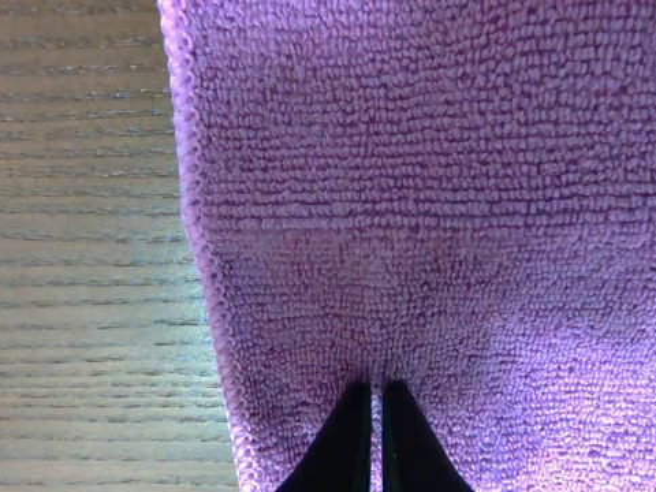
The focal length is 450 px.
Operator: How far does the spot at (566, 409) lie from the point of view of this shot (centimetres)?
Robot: About 8.6 centimetres
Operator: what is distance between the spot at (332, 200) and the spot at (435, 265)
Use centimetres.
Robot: About 2.2 centimetres
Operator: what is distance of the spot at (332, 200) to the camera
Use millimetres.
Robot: About 77 millimetres
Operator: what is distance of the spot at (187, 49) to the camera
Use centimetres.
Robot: About 7.2 centimetres
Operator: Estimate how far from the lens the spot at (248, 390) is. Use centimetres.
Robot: About 9.1 centimetres
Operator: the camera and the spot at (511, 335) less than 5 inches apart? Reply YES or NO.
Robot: YES
